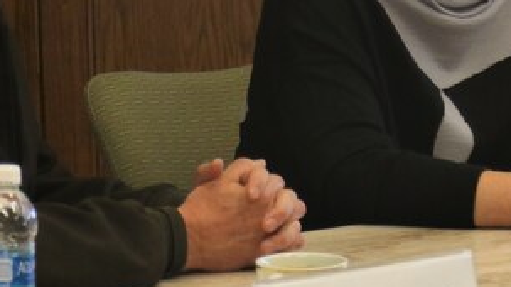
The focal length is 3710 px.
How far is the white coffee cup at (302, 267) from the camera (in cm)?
444.2
